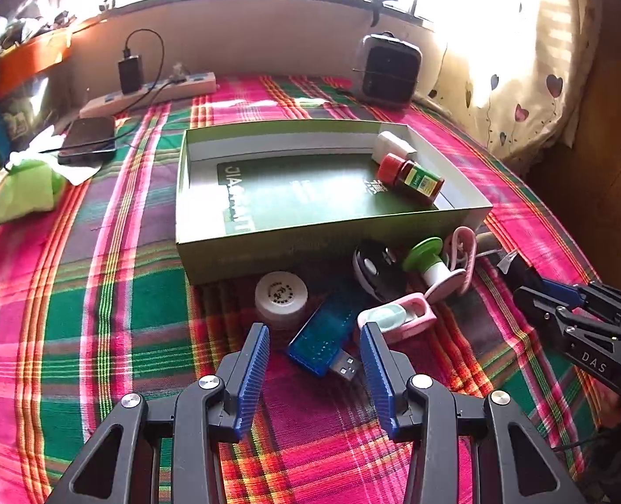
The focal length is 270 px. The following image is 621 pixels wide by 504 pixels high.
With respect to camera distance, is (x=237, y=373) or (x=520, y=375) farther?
(x=520, y=375)

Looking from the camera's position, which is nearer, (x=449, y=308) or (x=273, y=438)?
(x=273, y=438)

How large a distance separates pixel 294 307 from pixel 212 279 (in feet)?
0.179

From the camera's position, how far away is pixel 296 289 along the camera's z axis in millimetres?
139

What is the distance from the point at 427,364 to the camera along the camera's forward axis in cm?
13.6

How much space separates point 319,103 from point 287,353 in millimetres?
383

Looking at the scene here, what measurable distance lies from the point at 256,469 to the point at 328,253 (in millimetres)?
129

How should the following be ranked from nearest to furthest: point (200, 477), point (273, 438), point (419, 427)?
point (200, 477)
point (419, 427)
point (273, 438)

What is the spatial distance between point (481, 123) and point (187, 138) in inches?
25.56

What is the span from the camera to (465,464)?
9.5cm

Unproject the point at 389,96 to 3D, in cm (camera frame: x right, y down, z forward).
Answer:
(14.0, -27.8, 41.2)

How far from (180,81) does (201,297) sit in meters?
0.416

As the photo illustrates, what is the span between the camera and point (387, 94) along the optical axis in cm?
40.7

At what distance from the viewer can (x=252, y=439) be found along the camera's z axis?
101mm

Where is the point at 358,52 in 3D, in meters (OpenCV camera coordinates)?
(0.081, -0.344, 0.369)

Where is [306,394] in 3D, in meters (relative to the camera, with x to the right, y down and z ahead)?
(-0.002, 0.070, 0.120)

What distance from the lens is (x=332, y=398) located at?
0.393 feet

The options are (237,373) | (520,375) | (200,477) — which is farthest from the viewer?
(520,375)

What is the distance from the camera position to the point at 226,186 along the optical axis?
21.1cm

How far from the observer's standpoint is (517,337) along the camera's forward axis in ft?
0.498

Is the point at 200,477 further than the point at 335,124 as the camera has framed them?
No

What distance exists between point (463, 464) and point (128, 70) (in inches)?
24.11

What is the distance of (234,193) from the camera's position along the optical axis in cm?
20.7
